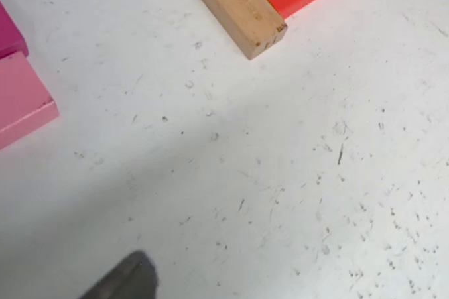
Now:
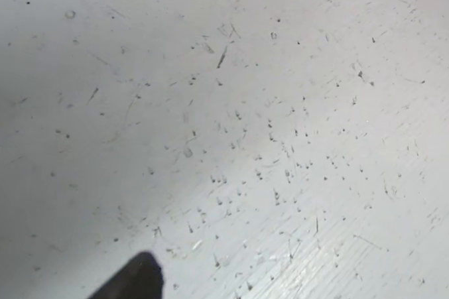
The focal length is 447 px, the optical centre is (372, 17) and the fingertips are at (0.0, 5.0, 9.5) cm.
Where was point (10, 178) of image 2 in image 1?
[186, 292]
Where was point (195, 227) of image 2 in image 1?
out of view
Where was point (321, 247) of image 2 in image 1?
out of view
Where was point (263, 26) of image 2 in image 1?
[370, 118]
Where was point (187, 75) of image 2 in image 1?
[313, 175]
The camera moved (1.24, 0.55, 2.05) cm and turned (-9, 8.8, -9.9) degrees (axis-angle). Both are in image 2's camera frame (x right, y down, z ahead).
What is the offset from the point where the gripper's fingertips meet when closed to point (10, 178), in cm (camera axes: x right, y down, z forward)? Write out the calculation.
In image 1: (186, 292)
Lens distortion: small
Without the rotation = (186, 292) rotated by (9, -8.8, 9.9) degrees = (77, 181)
Shift in x = 77 - 10 = 67 px
Pixels from centre = 77 - 372 = -295 px
Depth = (focal length * move right - pixels from centre * move ahead) / shift = (447 * 1.24 - (-295) * 2.05) / 67 = (554.28 - (-604.75)) / 67 = 1159.03 / 67 = 17.3 cm
Right of the camera: about -14.0 cm
Down from the camera: about 5.9 cm
Offset = (right, down, depth) - fingertips = (-14.0, 5.9, 17.3) - (0.0, 5.0, 9.5) = (-14.0, 0.9, 7.8) cm
Would the fingertips close on that exact spot? no
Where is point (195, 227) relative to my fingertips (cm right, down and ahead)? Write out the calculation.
In image 1: out of view, so can't triangulate
Estimated depth: about 19.8 cm
Right of the camera: about -7.8 cm
Down from the camera: about 8.7 cm
Offset = (right, down, depth) - fingertips = (-7.8, 8.7, 19.8) - (0.0, 5.0, 9.5) = (-7.8, 3.7, 10.3) cm
Would the fingertips close on that exact spot? no
